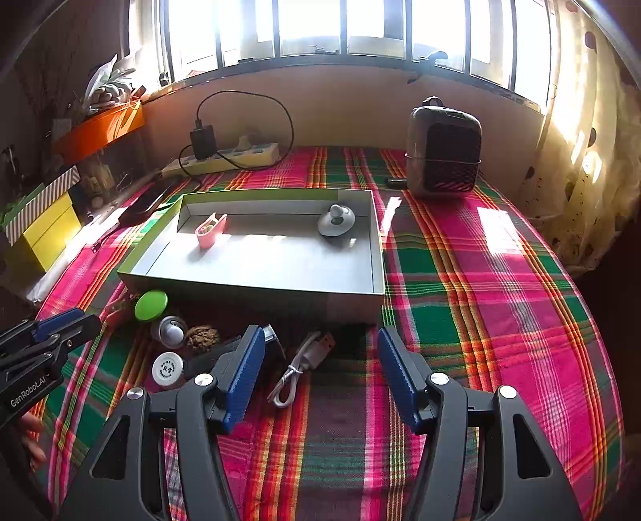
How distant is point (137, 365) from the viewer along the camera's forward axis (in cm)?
15.2

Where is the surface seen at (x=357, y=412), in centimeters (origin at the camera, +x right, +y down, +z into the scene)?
(2.4, 9.0, 13.4)

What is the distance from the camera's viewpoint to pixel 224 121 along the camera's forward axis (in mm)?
476

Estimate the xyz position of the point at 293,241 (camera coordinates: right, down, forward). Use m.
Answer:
(-0.025, -0.029, 0.253)

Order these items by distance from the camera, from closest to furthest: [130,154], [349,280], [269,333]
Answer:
1. [269,333]
2. [349,280]
3. [130,154]

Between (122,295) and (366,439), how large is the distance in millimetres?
269

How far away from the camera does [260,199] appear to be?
279 millimetres

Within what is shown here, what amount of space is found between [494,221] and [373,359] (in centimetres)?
28.4

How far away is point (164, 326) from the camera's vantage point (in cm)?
15.8

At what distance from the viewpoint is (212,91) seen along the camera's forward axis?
42.3 centimetres

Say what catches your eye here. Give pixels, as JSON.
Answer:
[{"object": "white cable", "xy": [301, 367]}]

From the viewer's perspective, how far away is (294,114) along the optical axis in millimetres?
465

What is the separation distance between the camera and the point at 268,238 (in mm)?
258

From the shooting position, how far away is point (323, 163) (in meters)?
0.427

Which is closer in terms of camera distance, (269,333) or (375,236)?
(269,333)

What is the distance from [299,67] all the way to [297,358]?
53.6 centimetres

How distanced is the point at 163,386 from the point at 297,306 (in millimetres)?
112

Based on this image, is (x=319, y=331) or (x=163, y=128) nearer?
(x=319, y=331)
